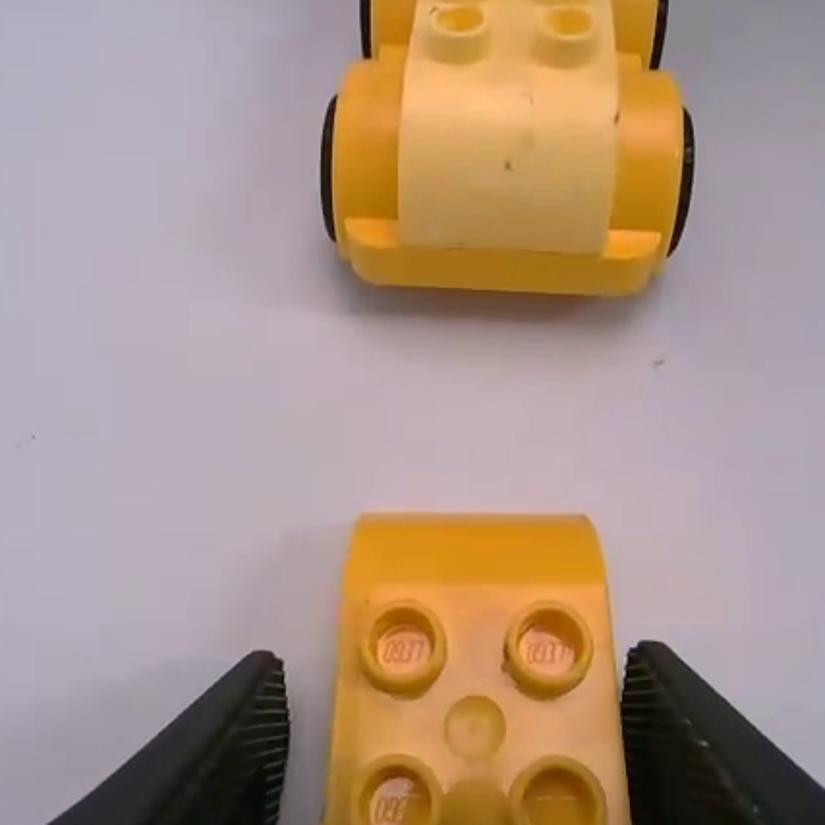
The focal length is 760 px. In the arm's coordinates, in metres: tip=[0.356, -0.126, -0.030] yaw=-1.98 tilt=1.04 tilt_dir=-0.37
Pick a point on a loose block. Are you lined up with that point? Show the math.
Loose block: pixel (476, 729)
Going straight down, the gripper lands at: (457, 688)
Gap right in the image ≈ 0.003 m
Gap up in the image ≈ -0.007 m
Image right, in the arm's axes = (cos(yaw), sin(yaw)) = (cos(-1.98), sin(-1.98)) = (-0.398, -0.917)
Image up, in the arm's axes = (-sin(yaw), cos(yaw)) = (0.917, -0.398)
Move = gap right · image right + gap up · image up = 0.003 · (-0.398, -0.917) + (-0.007) · (0.917, -0.398) = (-0.008, 0.000) m
New position = tip + move = (0.356, -0.126) + (-0.008, 0.000) = (0.348, -0.126) m
Distance to move = √((-0.008)² + 0.000²) = 0.008 m
Lined up (within 0.02 m)? 0.008 < 0.02, so yes
